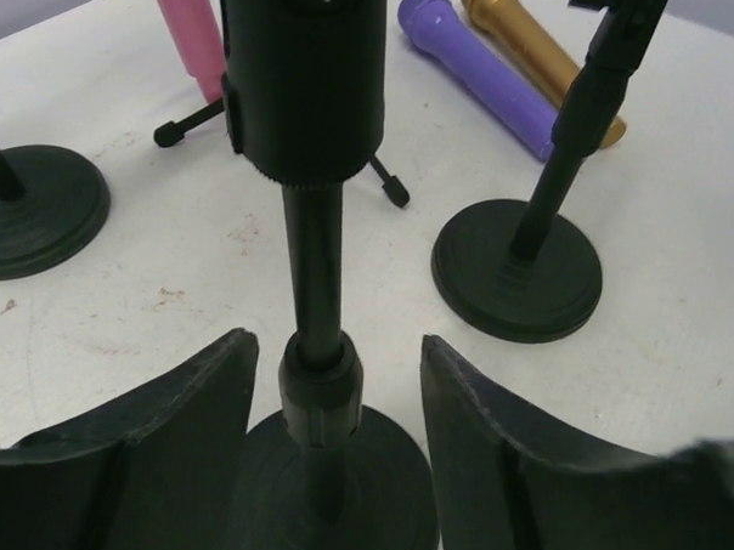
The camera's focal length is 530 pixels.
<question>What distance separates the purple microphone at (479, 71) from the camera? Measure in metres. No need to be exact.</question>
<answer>around 0.45 m</answer>
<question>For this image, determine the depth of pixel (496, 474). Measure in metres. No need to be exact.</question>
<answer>around 0.07 m</answer>
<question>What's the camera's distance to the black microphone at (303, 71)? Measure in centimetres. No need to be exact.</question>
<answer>around 7 cm</answer>
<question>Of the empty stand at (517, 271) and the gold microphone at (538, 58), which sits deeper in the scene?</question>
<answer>the gold microphone</answer>
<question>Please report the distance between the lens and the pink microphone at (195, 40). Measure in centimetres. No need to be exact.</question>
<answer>around 35 cm</answer>
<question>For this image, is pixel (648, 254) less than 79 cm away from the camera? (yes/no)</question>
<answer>yes</answer>
